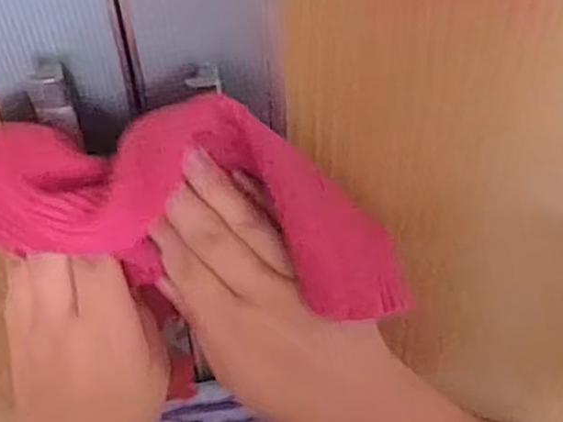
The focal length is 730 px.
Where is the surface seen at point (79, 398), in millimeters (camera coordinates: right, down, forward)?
(-86, 80, 312)

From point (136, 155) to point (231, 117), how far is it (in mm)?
39

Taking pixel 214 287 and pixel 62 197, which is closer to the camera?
pixel 62 197

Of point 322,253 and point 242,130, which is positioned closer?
point 242,130

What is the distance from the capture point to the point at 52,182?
27.5 cm

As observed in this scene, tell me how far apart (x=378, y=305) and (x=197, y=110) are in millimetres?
124

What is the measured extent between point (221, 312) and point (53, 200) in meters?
0.09

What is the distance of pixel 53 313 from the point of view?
31.5 centimetres

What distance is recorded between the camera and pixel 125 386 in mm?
319

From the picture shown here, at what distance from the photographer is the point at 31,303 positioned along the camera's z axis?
1.052 ft

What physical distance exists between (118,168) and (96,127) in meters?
0.05

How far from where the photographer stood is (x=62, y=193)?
0.901 feet

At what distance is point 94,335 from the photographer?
311 millimetres

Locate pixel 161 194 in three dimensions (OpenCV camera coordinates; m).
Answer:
(-0.046, -0.006, 0.279)

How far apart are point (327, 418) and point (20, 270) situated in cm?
15.2

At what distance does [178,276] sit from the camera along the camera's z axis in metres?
0.32

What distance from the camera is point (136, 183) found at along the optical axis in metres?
0.28

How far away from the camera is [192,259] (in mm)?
318

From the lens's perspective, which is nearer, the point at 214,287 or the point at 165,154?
the point at 165,154

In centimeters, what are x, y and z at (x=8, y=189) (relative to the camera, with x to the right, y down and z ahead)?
(-10.3, -0.8, 27.7)
